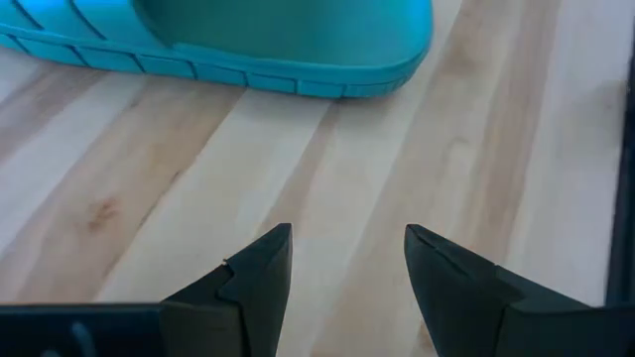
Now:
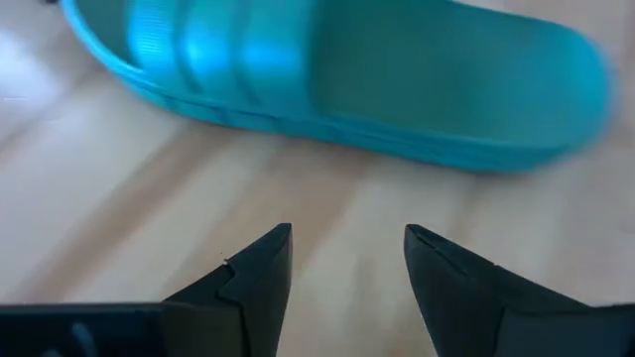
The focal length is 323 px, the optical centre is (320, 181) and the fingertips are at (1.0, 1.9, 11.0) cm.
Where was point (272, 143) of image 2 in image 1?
[137, 83]
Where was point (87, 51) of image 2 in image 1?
out of view
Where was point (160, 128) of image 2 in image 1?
[16, 71]
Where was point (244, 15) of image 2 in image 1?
out of view
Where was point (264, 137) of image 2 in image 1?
[129, 78]
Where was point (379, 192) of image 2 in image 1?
[244, 129]
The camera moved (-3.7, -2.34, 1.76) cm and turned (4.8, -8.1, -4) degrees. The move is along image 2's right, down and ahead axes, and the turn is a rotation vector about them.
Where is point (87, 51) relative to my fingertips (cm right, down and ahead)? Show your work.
Match in image 1: out of view, so can't triangulate
Depth: about 17.6 cm
Right of the camera: about -12.9 cm
Down from the camera: about -7.3 cm
Offset = (right, down, depth) - fingertips = (-12.9, -7.3, 17.6) - (1.0, 1.9, 11.0) = (-13.9, -9.2, 6.6) cm
Between the fingers? no
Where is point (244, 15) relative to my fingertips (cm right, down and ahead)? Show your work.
Match in image 1: out of view, so can't triangulate
Depth: about 12.3 cm
Right of the camera = (x - centre x) * depth / focal length = (244 - 320) * 12.3 / 323 = -2.9 cm
Down from the camera = (y - centre y) * depth / focal length = (15 - 181) * 12.3 / 323 = -6.3 cm
Offset = (right, down, depth) - fingertips = (-2.9, -6.3, 12.3) - (1.0, 1.9, 11.0) = (-3.9, -8.2, 1.3) cm
Between the fingers? no
